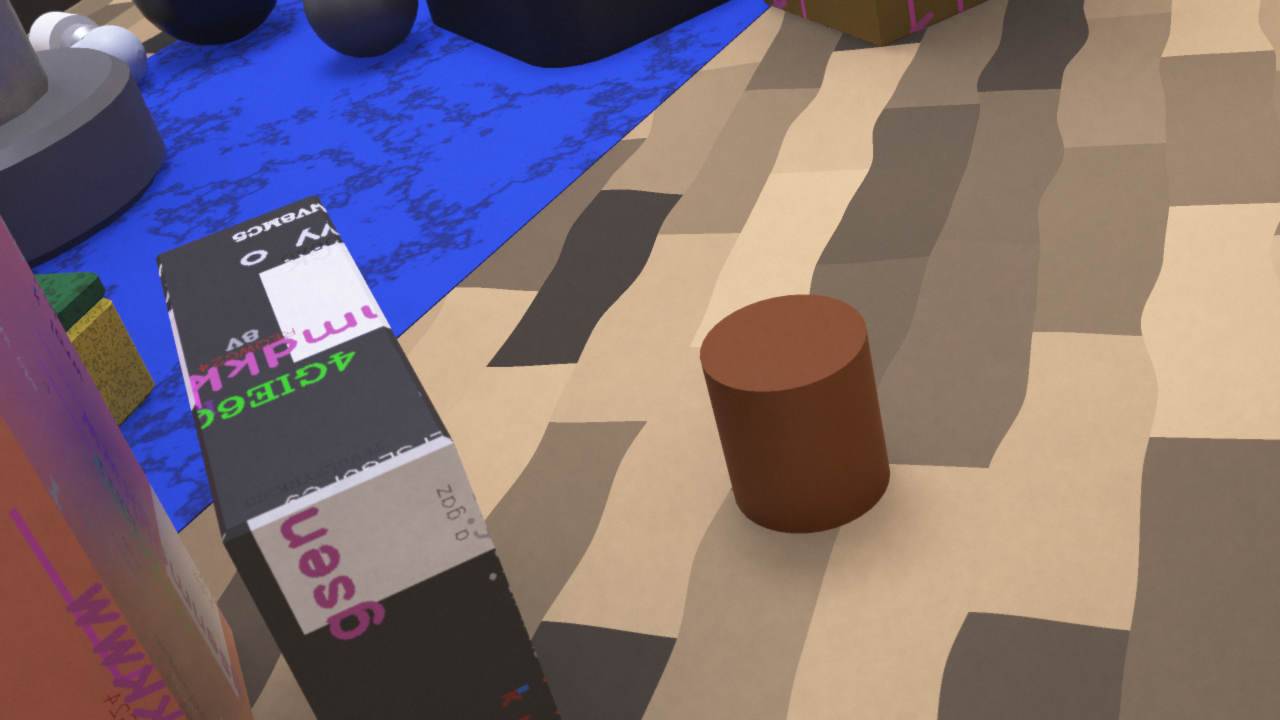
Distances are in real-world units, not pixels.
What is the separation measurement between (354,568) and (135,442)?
0.175 metres

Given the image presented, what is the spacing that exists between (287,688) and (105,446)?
0.055 metres

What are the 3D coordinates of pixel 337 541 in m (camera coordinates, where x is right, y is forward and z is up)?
(-0.032, 0.142, -0.019)

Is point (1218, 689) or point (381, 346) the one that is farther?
point (1218, 689)

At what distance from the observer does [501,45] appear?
45.1 cm

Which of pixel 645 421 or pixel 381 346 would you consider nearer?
pixel 381 346

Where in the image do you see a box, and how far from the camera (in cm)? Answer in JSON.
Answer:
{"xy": [342, 482], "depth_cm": 14.0}

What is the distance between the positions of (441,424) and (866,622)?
0.089 metres

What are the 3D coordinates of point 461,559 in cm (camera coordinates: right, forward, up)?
(-2.0, 15.0, -2.2)

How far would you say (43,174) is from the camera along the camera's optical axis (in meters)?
0.385

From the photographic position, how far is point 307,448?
0.481ft

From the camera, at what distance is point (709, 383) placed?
0.719 ft

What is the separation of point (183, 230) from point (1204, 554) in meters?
0.296

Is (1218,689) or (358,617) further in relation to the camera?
(1218,689)

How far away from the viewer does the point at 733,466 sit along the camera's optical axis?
0.745 feet

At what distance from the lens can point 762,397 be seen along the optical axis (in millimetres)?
211

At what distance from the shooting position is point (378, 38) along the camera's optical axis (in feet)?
1.522

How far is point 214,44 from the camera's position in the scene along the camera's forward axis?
529 mm
